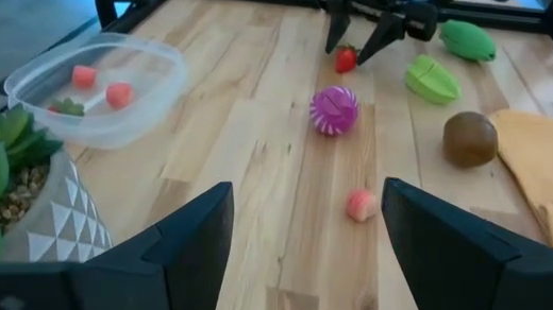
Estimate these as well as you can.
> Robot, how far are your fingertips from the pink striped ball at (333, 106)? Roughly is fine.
Approx. 27 centimetres.
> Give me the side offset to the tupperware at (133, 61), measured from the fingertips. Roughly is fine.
Left 21 centimetres.
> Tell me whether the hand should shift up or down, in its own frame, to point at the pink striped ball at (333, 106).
Down.
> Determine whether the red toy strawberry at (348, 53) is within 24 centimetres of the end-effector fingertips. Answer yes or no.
No.
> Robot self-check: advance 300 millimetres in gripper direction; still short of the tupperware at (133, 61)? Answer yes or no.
Yes.
